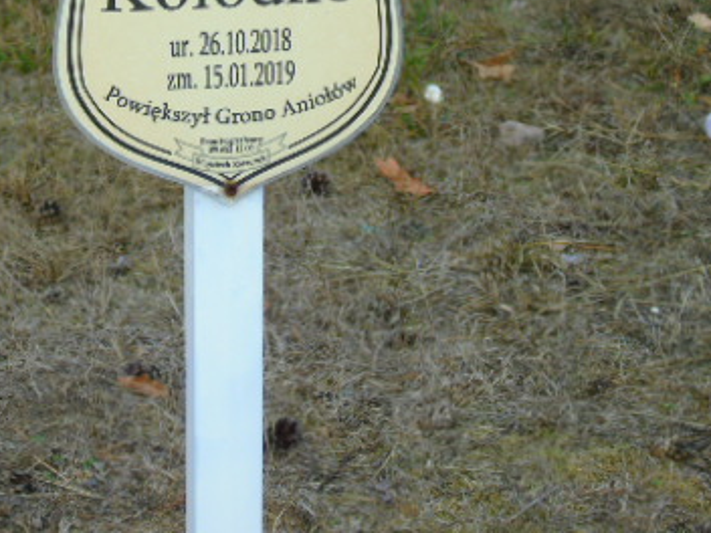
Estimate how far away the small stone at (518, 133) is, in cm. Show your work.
Opposite edges: (498, 132), (544, 136)
Physical size ~ 5.5 cm
Size in the image = sqrt((544 - 498)**2 + (136 - 132)**2) = 46 px
Focal length ~ 3500 px
Depth = focal length * physical size / size in the image = 3500 * 5.5 / 46 = 418.5 cm
